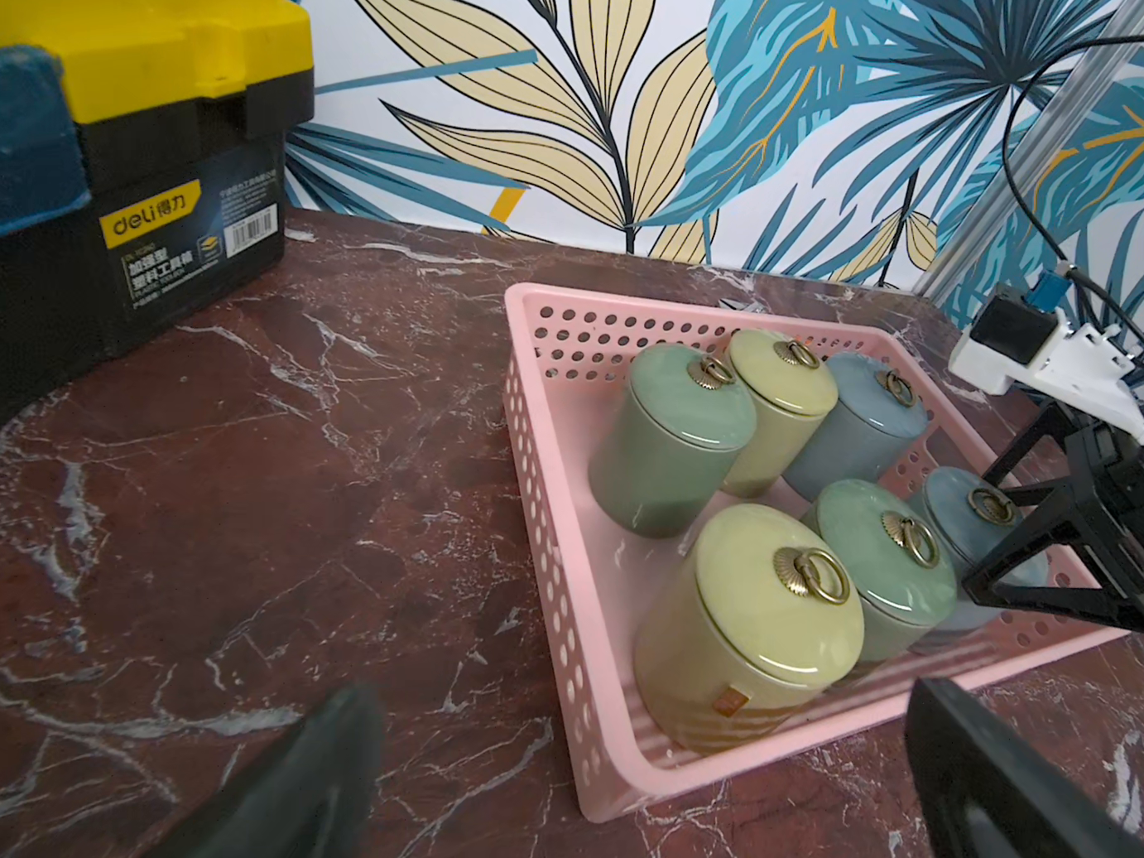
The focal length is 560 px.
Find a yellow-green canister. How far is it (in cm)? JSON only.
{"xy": [751, 635], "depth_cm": 21.9}
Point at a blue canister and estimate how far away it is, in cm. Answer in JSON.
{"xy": [877, 421], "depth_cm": 37.2}
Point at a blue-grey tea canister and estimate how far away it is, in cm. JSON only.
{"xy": [960, 504], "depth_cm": 32.7}
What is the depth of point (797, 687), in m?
0.216
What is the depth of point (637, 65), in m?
0.508
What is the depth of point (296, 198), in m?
0.468
